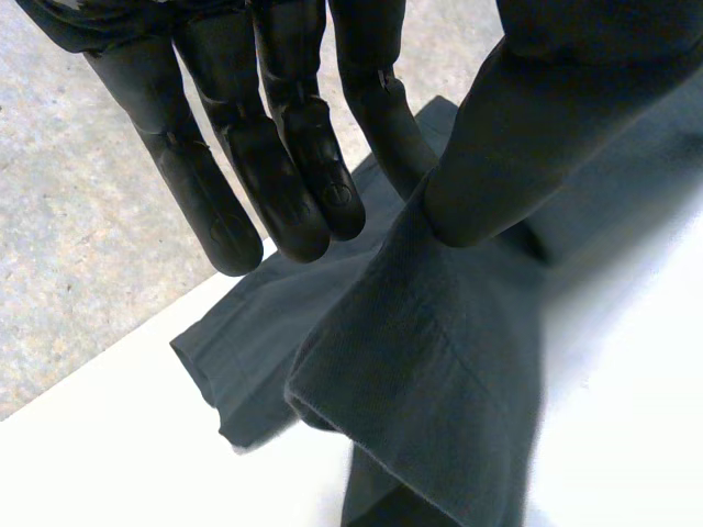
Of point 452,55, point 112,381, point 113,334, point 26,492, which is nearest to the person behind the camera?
point 26,492

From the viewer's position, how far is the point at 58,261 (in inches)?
22.19

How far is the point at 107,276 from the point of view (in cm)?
59.6

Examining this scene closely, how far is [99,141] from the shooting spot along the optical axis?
1.857 ft

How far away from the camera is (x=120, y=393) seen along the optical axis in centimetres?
46.0

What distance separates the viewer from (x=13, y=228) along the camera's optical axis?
1.751ft

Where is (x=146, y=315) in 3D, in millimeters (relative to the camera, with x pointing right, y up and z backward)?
(-303, -71, -631)

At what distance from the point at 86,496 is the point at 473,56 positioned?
3.084 ft

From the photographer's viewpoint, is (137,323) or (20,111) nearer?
(20,111)

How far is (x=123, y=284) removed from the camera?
0.609 m

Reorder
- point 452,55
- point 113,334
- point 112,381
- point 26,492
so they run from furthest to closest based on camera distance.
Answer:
point 452,55 > point 113,334 > point 112,381 > point 26,492

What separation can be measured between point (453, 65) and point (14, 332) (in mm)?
856

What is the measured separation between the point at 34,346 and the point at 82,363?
62 mm

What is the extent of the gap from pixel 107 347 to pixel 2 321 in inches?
4.92

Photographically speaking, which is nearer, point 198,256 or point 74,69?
point 74,69

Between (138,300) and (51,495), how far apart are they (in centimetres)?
31.1

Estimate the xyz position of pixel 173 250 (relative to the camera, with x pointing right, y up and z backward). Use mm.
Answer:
(-266, 24, -637)

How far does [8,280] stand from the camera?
53.9 cm

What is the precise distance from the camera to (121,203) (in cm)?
59.1

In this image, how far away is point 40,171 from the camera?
53.8 cm

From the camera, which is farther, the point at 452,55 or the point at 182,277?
the point at 452,55

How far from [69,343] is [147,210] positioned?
0.210 m

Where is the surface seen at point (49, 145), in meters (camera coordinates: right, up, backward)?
(-0.382, 0.154, -0.539)
